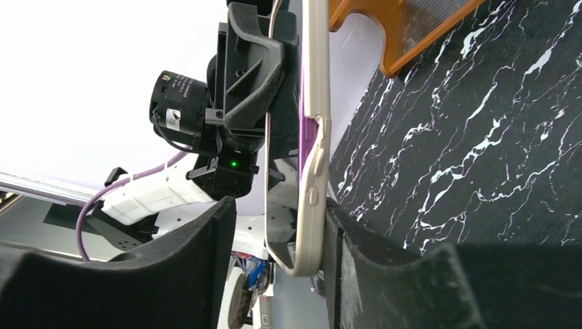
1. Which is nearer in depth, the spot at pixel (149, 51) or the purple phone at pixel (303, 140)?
The purple phone at pixel (303, 140).
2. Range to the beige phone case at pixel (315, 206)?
12.1 centimetres.
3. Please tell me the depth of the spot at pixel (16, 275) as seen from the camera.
3.3 centimetres.
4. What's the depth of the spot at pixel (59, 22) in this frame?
59.2 centimetres.
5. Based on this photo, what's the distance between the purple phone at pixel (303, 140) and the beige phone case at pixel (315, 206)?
2.8 centimetres.
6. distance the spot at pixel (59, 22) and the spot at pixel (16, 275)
77.2 centimetres.
